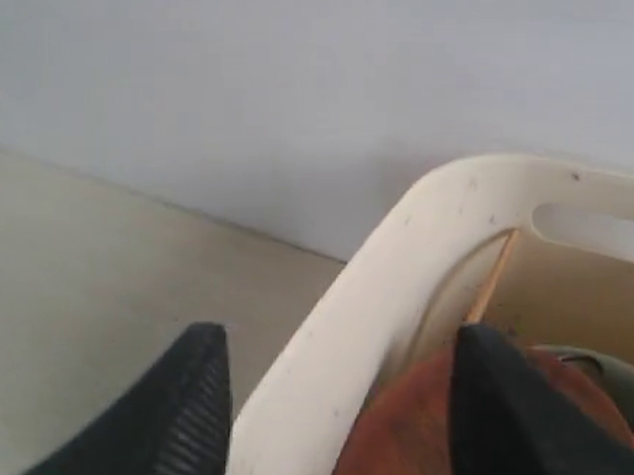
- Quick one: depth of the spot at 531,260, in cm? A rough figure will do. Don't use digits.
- forty-two centimetres
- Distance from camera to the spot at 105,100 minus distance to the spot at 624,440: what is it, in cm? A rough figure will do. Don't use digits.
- twenty-seven centimetres
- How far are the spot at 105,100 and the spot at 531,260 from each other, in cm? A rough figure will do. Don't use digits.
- thirty-four centimetres
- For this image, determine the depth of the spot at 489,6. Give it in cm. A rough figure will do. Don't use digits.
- thirty-four centimetres
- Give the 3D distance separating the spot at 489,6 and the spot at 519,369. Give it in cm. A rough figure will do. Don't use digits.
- twenty-eight centimetres
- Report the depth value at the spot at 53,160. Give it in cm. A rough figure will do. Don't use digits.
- sixty-five centimetres
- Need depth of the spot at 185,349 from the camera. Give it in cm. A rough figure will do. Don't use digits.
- eleven centimetres
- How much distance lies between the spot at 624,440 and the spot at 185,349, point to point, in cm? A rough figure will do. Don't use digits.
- twenty-three centimetres
